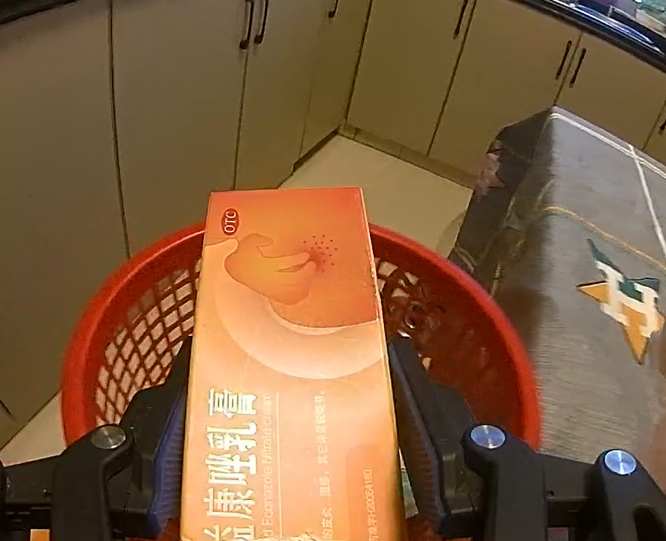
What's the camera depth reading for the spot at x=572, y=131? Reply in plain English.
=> Looks like 18.7 inches.
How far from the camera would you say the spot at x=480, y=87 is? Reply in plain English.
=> Close to 56.5 inches.
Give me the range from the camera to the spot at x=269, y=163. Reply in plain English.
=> Roughly 51.8 inches.
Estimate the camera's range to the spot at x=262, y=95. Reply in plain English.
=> The spot at x=262, y=95 sits about 41.7 inches away.
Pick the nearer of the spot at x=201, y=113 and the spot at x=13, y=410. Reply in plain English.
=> The spot at x=13, y=410 is nearer.
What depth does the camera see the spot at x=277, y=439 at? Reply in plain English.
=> It's roughly 3.5 inches from the lens.
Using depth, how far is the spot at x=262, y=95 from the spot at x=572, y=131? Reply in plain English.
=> It comes to 31.2 inches.
